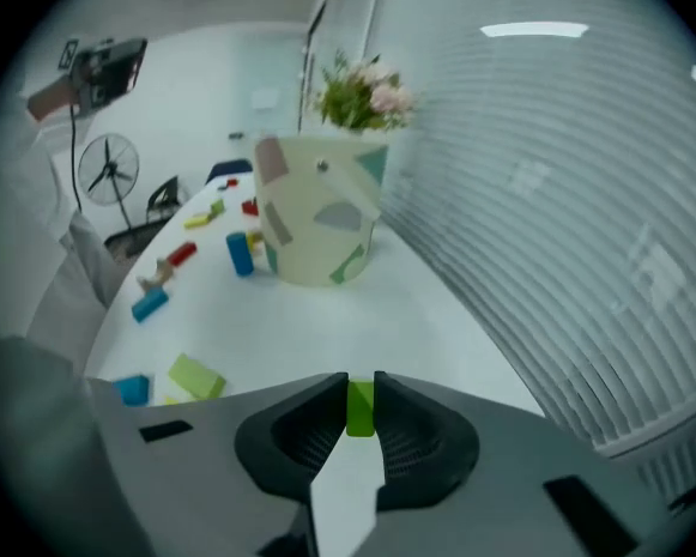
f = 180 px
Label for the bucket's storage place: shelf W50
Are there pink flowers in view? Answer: Yes, there are some pink flowers with green leaves.
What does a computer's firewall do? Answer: Filters network traffic
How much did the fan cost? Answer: Can't tell from a photo
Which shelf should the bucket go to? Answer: The bucket should go to shelf W50.
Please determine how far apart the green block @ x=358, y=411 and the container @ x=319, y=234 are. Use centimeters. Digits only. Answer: 17.8
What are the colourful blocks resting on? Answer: A white table
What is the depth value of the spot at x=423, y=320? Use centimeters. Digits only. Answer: 22.2
